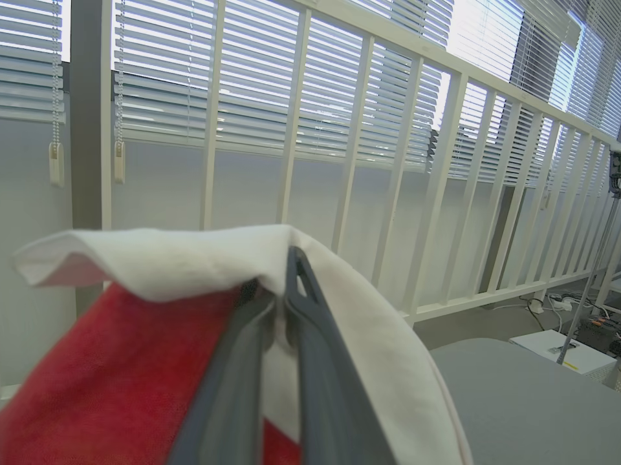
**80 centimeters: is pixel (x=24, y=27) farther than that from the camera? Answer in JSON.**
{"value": false}

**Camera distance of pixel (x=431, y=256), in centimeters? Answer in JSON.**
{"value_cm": 125.8}

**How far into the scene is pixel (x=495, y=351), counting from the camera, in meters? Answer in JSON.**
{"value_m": 0.753}

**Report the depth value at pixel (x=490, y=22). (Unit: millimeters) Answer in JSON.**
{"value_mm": 1100}

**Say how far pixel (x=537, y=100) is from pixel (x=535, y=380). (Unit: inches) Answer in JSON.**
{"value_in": 44.1}

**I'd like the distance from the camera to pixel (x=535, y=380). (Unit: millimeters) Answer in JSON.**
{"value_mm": 670}

